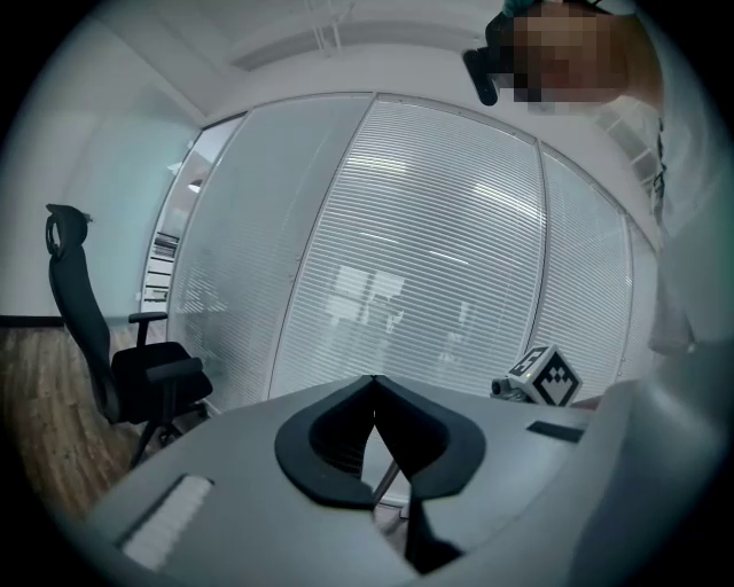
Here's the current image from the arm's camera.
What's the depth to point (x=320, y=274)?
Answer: It's roughly 762 mm from the lens.
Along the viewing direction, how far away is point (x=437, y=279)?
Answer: About 695 mm.
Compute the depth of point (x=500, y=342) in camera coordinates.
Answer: It's 642 mm away.
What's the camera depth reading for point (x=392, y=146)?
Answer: It's about 751 mm away.
